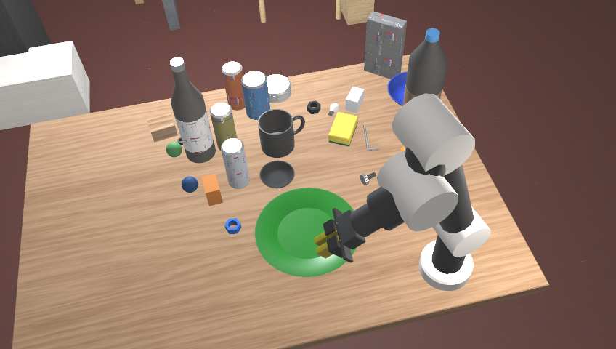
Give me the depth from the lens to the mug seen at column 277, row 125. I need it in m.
1.51 metres
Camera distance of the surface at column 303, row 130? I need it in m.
1.54 metres
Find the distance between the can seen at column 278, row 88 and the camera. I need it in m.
1.59 metres
